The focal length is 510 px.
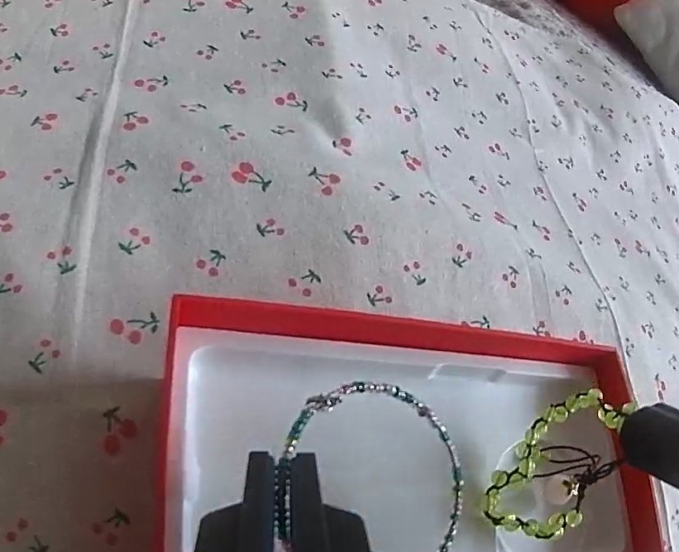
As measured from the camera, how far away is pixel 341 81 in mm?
296

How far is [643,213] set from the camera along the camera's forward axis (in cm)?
40.2

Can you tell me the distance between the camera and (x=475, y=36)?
0.390m

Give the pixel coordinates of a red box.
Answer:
(643,484)

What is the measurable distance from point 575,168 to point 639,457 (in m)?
0.311

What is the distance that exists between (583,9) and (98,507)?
2.926 ft

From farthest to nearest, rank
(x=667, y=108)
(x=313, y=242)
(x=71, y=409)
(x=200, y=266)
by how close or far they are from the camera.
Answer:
(x=667, y=108)
(x=313, y=242)
(x=200, y=266)
(x=71, y=409)

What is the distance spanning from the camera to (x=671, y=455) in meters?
0.119

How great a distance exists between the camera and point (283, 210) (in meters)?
0.229

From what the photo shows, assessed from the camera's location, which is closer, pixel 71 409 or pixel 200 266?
pixel 71 409

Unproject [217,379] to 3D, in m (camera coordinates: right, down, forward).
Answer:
(-0.036, 0.030, 0.145)

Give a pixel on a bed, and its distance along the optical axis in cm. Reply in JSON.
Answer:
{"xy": [54, 194], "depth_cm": 19.3}

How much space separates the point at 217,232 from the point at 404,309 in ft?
0.297

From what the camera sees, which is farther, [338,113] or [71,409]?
[338,113]

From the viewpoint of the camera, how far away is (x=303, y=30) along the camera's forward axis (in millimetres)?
303

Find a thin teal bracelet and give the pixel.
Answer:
(447,452)

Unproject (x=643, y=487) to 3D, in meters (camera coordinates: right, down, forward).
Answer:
(0.122, 0.077, 0.161)

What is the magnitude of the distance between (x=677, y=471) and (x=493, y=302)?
14.6 centimetres

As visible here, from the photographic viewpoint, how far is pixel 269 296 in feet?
0.687

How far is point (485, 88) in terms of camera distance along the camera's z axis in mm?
365
